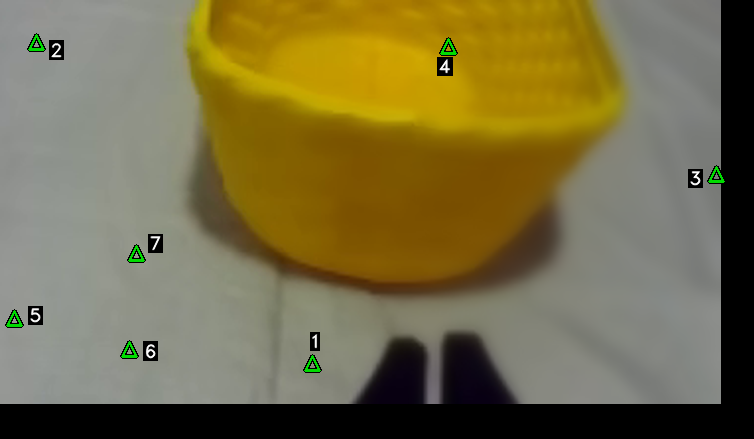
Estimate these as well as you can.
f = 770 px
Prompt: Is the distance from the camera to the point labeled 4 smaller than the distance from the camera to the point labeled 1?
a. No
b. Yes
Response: a

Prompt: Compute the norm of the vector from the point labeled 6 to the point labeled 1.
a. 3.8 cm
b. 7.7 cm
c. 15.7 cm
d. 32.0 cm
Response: b

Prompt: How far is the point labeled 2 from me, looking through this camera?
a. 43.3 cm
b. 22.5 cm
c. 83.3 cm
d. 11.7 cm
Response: a

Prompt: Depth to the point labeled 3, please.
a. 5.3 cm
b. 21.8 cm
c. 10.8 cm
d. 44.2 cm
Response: d

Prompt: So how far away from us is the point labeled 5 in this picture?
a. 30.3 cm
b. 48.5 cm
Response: a

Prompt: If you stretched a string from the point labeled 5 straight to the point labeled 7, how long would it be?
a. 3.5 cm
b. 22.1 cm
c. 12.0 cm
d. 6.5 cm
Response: d

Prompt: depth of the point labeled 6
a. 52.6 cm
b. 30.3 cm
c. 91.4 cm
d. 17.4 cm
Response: b

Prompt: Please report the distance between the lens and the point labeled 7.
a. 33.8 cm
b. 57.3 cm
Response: a

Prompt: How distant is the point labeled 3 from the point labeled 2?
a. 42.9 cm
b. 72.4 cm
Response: a

